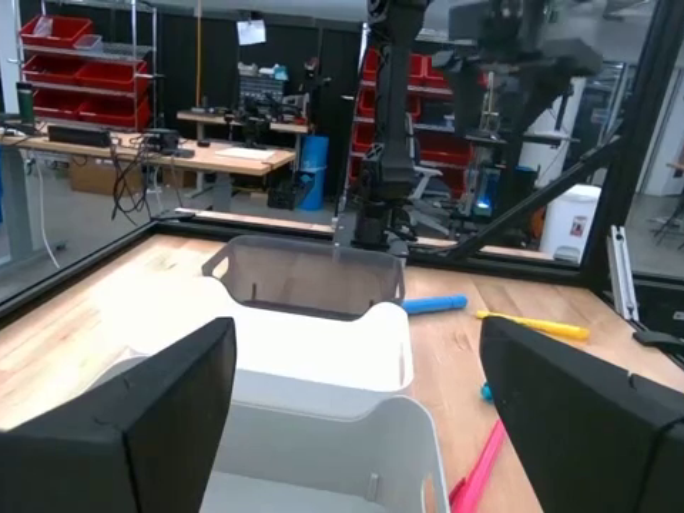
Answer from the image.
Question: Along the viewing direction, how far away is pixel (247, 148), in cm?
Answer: 243 cm.

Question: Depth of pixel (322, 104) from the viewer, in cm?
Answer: 455 cm.

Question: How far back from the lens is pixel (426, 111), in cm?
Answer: 433 cm.

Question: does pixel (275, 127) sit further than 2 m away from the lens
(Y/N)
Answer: Y.

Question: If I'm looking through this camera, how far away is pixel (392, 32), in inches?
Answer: 26 in.

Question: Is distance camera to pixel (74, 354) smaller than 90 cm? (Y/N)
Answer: Y.

